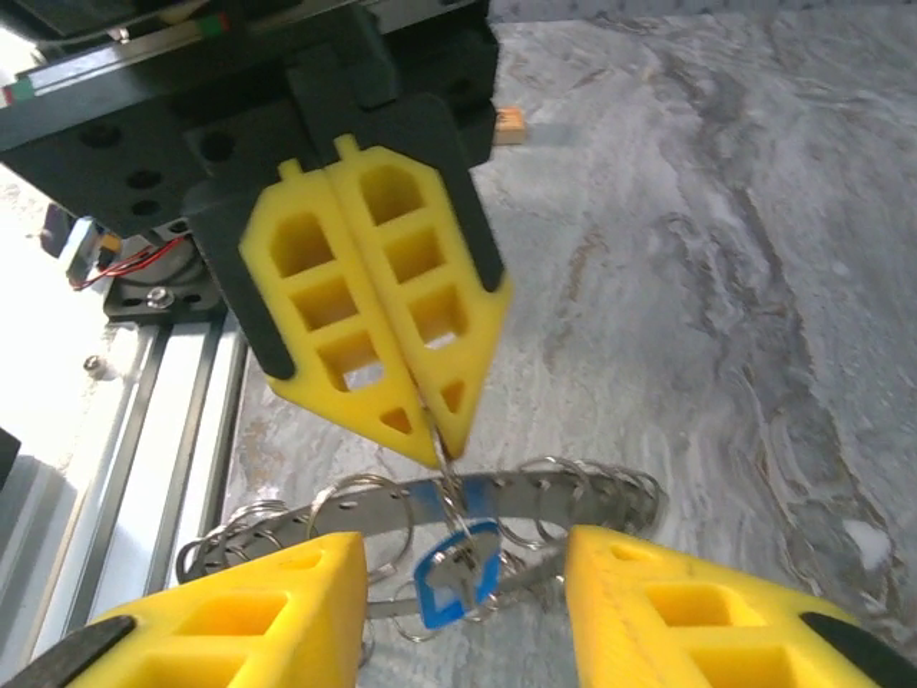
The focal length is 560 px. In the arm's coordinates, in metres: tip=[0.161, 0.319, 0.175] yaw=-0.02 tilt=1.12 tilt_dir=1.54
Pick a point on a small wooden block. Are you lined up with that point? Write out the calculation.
Small wooden block: pixel (510, 132)
Spot straight below the gripper: (462, 611)
Gap right in the picture ≈ 0.042 m
Gap up in the picture ≈ 0.360 m
Picture right, in the arm's axes = (cos(yaw), sin(yaw)) = (cos(-0.02), sin(-0.02)) = (1.000, -0.020)
Picture up, in the arm's axes = (-sin(yaw), cos(yaw)) = (0.020, 1.000)
Move = gap right × picture right + gap up × picture up = 0.042 × (1.000, -0.020) + 0.360 × (0.020, 1.000) = (0.049, 0.359) m
New position = tip + move = (0.161, 0.319) + (0.049, 0.359) = (0.210, 0.678) m
Length of the move = √(0.049² + 0.359²) = 0.362 m
Lined up (within 0.02 m)? 0.362 ≥ 0.02, so no
